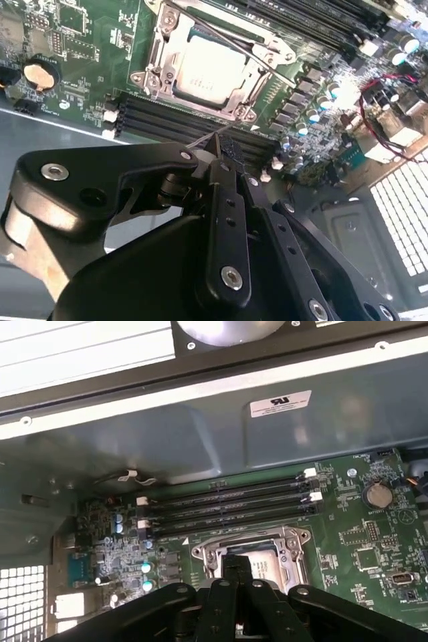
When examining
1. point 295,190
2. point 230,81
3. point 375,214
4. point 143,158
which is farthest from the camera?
point 295,190

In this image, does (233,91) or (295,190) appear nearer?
(233,91)

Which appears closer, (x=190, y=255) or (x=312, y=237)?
(x=190, y=255)

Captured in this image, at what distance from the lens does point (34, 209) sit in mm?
64

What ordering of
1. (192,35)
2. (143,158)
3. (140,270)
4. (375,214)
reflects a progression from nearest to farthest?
(140,270) → (143,158) → (192,35) → (375,214)

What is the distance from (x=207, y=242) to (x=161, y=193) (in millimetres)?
41

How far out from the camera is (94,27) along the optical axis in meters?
0.17

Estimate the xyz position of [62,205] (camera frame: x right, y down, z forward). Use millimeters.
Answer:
(-36, 11, 62)

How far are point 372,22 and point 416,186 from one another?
121 mm

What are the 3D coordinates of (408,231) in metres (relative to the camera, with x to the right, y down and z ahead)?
(0.140, 0.052, 0.188)

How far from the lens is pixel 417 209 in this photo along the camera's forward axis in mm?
187

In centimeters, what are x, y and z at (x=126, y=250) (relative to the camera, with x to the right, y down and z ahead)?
(-2.1, 2.2, 6.5)

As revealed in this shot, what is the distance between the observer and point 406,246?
0.19 m

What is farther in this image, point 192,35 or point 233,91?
point 233,91

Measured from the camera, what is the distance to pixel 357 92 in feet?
0.66

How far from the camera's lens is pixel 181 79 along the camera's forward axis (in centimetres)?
18.6

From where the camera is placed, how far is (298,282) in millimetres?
69

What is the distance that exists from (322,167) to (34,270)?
0.823ft

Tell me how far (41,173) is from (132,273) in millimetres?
35

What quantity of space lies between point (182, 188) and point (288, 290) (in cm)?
5.7

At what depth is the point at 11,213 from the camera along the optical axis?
0.225 feet

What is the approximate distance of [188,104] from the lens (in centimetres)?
20.9
